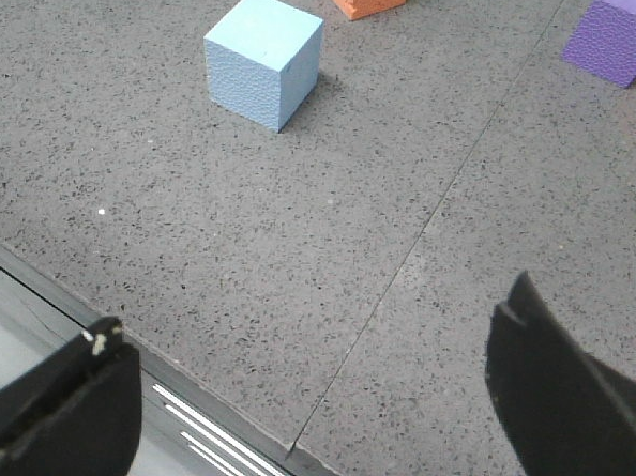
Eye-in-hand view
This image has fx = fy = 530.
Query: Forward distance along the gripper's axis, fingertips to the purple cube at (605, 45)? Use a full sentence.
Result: In the gripper's forward direction, the gap from the tips to the purple cube at (605, 45) measures 34.7 cm.
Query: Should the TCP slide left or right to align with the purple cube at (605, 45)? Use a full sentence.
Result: In this image, the purple cube at (605, 45) sits on the gripper's right.
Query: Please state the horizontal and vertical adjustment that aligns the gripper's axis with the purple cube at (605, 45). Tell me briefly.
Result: Shift 23.9 cm to the right and 4.3 cm up.
